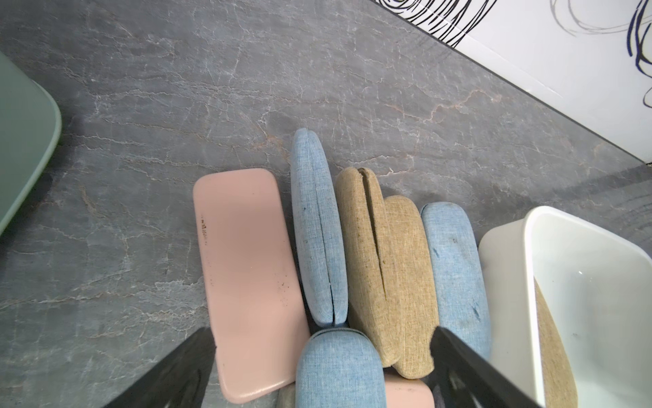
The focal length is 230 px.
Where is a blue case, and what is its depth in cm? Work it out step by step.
Location: (338, 367)
Edge pixels: (297, 367), (381, 367)
Apparent size = 381 - 297 = 84 px
Real size: about 5.7 cm
Distance = focal length * real size / apparent size = 230 * 5.7 / 84 = 15.6 cm
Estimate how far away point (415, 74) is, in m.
0.352
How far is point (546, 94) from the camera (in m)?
0.470
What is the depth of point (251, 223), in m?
0.189
